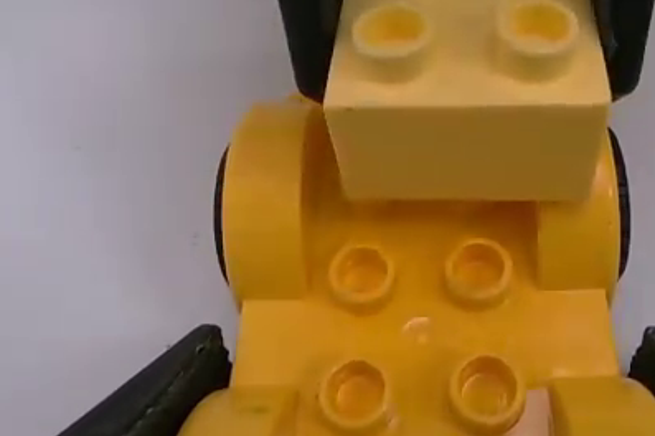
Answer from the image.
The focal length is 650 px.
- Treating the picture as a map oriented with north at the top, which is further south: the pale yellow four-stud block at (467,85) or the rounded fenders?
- the rounded fenders
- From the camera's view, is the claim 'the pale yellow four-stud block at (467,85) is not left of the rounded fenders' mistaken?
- no
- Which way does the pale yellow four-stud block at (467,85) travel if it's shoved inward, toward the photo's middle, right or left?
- left
